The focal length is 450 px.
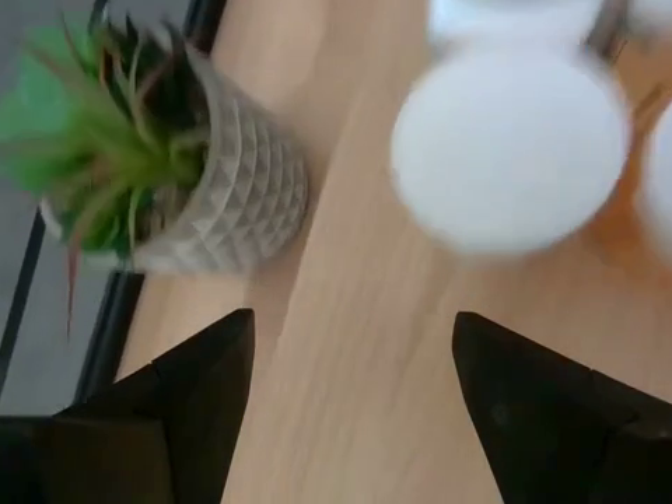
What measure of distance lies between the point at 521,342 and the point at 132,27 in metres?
0.22

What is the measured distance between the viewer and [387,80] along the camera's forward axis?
0.17 metres

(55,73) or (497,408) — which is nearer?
(497,408)

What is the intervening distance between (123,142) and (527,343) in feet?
0.61

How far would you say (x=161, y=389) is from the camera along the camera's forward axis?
6.5cm

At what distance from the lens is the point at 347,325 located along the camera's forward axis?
0.16 meters

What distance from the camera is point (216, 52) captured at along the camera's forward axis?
1.237 ft

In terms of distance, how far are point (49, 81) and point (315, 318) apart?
0.17m

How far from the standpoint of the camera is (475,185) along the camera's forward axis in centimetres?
9.5

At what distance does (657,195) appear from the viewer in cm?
8.2

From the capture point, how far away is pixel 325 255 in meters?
0.17

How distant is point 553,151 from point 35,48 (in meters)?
0.24

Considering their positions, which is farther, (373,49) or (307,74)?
(307,74)

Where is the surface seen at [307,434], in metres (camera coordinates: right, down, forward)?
(-0.011, 0.066, 0.162)

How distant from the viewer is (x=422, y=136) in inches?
3.88

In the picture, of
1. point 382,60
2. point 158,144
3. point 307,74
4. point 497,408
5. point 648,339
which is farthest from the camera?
point 307,74

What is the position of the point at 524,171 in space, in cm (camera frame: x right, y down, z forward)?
(3.7, -1.6, 9.2)

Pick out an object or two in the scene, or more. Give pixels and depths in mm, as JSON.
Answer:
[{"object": "white cap", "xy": [510, 147], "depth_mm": 93}]
